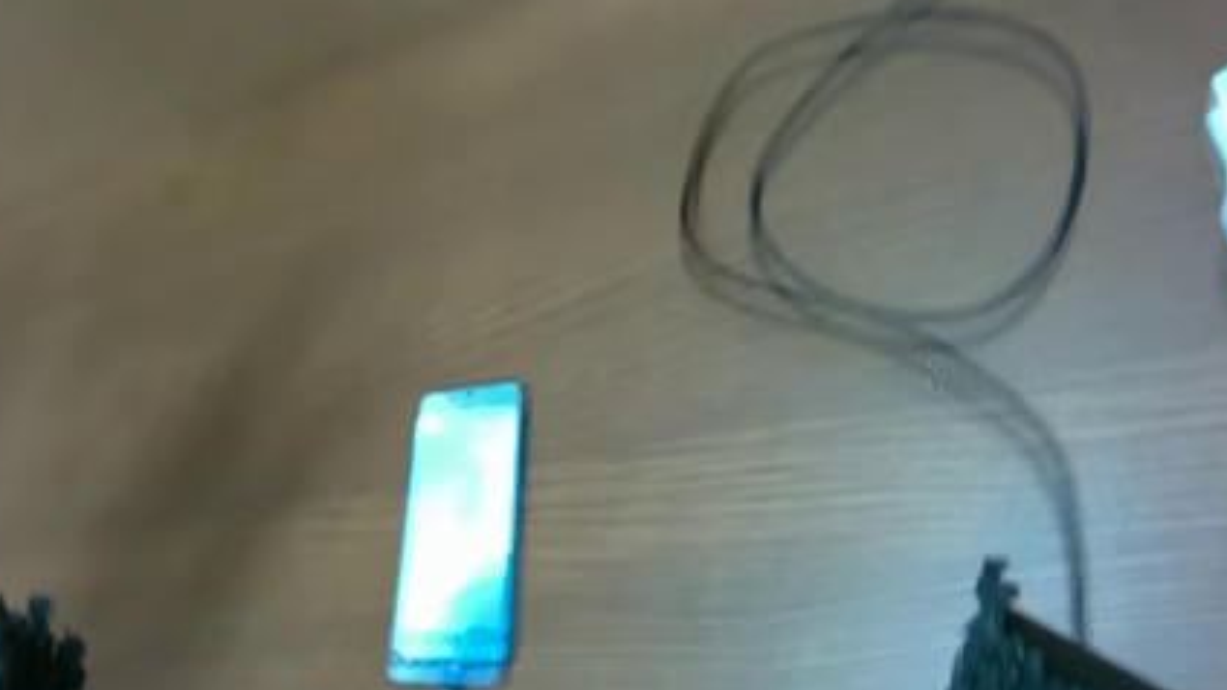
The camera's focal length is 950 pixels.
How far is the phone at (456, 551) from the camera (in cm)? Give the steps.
Physical span ~ 16.8 cm
Edges: (449, 685), (465, 387)
Span in pixels = sqrt((465 - 449)**2 + (685 - 387)**2) = 298 px
Distance from the camera = focal length * physical span / span in pixels = 950 * 16.8 / 298 = 53.6 cm
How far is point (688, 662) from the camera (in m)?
0.453
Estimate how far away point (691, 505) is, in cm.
48.3
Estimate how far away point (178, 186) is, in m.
0.832
